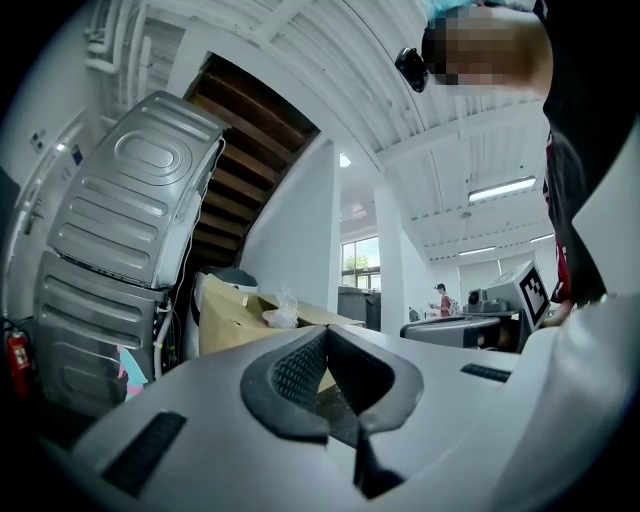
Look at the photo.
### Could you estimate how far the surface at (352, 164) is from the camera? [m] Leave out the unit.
1.55

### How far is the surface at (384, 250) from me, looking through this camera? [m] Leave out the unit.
1.60

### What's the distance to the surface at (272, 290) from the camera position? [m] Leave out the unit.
1.31

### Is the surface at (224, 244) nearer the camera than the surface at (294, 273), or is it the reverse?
surface at (294, 273)

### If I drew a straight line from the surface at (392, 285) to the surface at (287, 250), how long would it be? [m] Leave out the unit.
1.09

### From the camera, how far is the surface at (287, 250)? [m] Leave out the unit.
1.31

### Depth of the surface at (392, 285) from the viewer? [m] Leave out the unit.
1.44

